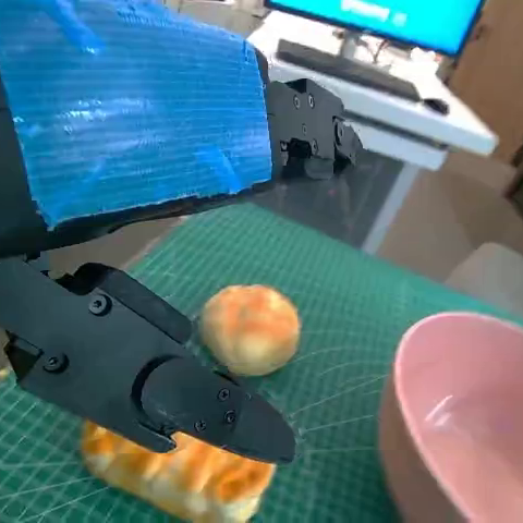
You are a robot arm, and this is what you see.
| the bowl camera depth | 13.2 inches |
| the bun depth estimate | 12.3 inches |
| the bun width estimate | 3.0 inches |
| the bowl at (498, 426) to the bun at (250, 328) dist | 8.3 inches |
